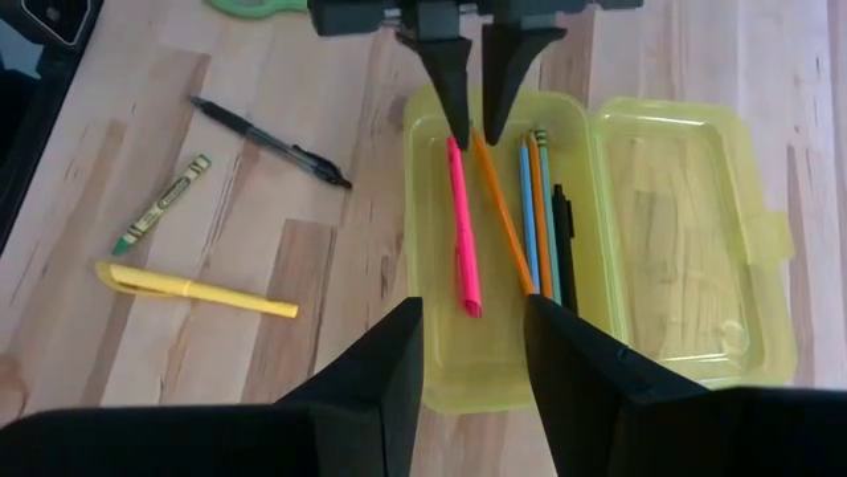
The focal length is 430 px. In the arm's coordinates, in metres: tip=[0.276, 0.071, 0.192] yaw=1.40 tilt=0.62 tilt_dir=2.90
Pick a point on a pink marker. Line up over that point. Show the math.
Pink marker: pixel (466, 249)
Spot straight below the gripper: (433, 338)
Error right in the picture ≈ 0.023 m
Error up in the picture ≈ 0.061 m
Picture right, in the arm's axes = (cos(yaw), sin(yaw)) = (cos(1.40), sin(1.40)) = (0.170, 0.985)
Picture up, in the arm's axes = (-sin(yaw), cos(yaw)) = (-0.985, 0.170)
Move = error right · picture right + error up · picture up = 0.023 · (0.170, 0.985) + 0.061 · (-0.985, 0.170) = (-0.056, 0.033) m
New position = tip + move = (0.276, 0.071) + (-0.056, 0.033) = (0.220, 0.104) m
Length of the move = √((-0.056)² + 0.033²) = 0.065 m
Lined up before the move (within 0.02 m)? 0.065 ≥ 0.02, so no
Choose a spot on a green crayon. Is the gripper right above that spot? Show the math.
Green crayon: pixel (199, 166)
Spot straight below the gripper: (433, 338)
Error right in the picture ≈ -0.173 m
Error up in the picture ≈ 0.121 m
Picture right, in the arm's axes = (cos(yaw), sin(yaw)) = (cos(1.40), sin(1.40)) = (0.170, 0.985)
Picture up, in the arm's axes = (-sin(yaw), cos(yaw)) = (-0.985, 0.170)
Move = error right · picture right + error up · picture up = -0.173 · (0.170, 0.985) + 0.121 · (-0.985, 0.170) = (-0.149, -0.150) m
New position = tip + move = (0.276, 0.071) + (-0.149, -0.150) = (0.127, -0.079) m
Length of the move = √((-0.149)² + (-0.150)²) = 0.211 m
Lined up (within 0.02 m)? 0.211 ≥ 0.02, so no
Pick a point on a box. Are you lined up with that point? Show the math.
Box: pixel (683, 244)
Spot straight below the gripper: (433, 338)
Error right in the picture ≈ 0.197 m
Error up in the picture ≈ 0.071 m
Picture right, in the arm's axes = (cos(yaw), sin(yaw)) = (cos(1.40), sin(1.40)) = (0.170, 0.985)
Picture up, in the arm's axes = (-sin(yaw), cos(yaw)) = (-0.985, 0.170)
Move = error right · picture right + error up · picture up = 0.197 · (0.170, 0.985) + 0.071 · (-0.985, 0.170) = (-0.036, 0.206) m
New position = tip + move = (0.276, 0.071) + (-0.036, 0.206) = (0.240, 0.277) m
Length of the move = √((-0.036)² + 0.206²) = 0.209 m
Lined up (within 0.02 m)? 0.209 ≥ 0.02, so no
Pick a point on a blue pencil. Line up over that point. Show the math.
Blue pencil: pixel (531, 245)
Spot straight below the gripper: (433, 338)
Error right in the picture ≈ 0.072 m
Error up in the picture ≈ 0.066 m
Picture right, in the arm's axes = (cos(yaw), sin(yaw)) = (cos(1.40), sin(1.40)) = (0.170, 0.985)
Picture up, in the arm's axes = (-sin(yaw), cos(yaw)) = (-0.985, 0.170)
Move = error right · picture right + error up · picture up = 0.072 · (0.170, 0.985) + 0.066 · (-0.985, 0.170) = (-0.053, 0.082) m
New position = tip + move = (0.276, 0.071) + (-0.053, 0.082) = (0.223, 0.153) m
Length of the move = √((-0.053)² + 0.082²) = 0.098 m
Lined up before the move (within 0.02 m)? 0.098 ≥ 0.02, so no
